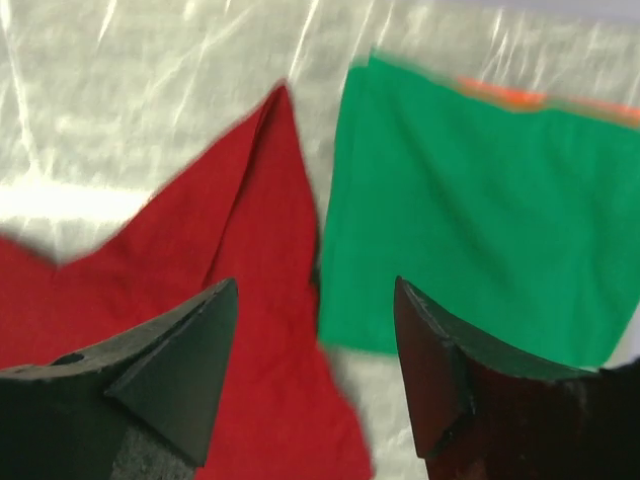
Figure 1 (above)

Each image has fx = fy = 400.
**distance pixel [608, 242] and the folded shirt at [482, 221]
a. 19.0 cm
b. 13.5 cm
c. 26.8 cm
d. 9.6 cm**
d. 9.6 cm

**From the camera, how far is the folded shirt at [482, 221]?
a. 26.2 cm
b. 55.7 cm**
a. 26.2 cm

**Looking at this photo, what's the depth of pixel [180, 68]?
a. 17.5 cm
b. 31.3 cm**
b. 31.3 cm

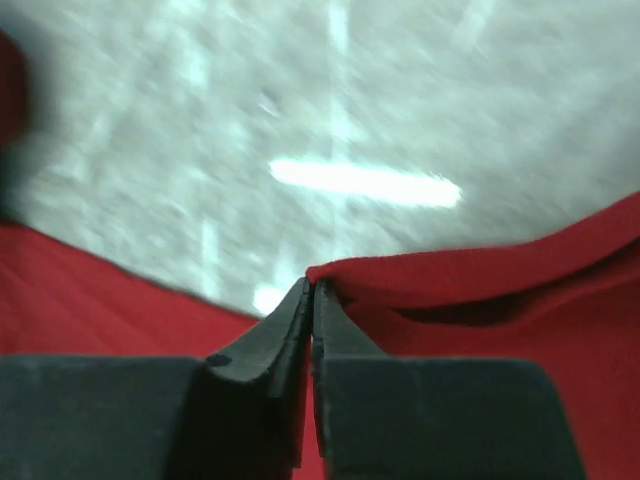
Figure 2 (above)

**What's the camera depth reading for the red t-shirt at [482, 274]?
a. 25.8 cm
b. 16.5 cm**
b. 16.5 cm

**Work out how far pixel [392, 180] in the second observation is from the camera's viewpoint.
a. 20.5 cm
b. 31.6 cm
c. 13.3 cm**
a. 20.5 cm

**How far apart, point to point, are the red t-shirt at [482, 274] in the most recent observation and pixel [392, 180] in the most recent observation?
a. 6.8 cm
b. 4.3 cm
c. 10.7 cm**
a. 6.8 cm

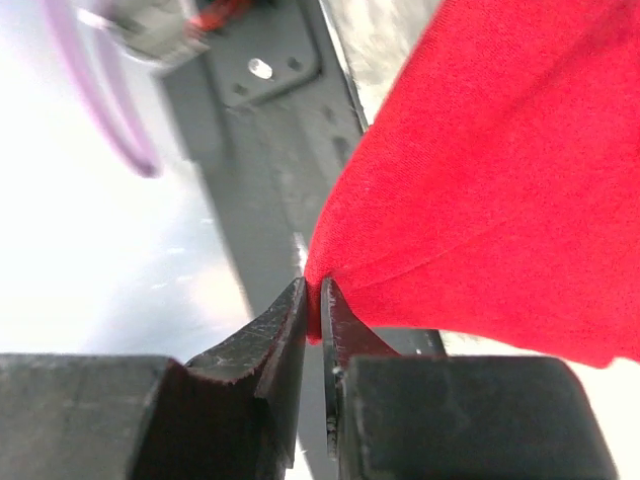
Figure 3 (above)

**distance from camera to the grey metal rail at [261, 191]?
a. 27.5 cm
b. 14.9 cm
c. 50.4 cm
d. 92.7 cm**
a. 27.5 cm

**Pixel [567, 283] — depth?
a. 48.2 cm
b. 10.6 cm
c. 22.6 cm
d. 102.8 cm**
c. 22.6 cm

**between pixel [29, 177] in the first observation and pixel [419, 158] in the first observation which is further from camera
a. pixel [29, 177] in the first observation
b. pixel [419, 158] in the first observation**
a. pixel [29, 177] in the first observation

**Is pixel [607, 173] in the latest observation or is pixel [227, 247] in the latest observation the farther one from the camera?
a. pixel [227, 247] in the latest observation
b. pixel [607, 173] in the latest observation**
a. pixel [227, 247] in the latest observation

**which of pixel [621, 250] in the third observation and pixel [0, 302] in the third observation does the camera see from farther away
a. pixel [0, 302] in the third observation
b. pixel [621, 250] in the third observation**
a. pixel [0, 302] in the third observation

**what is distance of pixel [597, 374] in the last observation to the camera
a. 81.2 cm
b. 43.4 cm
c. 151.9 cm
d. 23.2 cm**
d. 23.2 cm

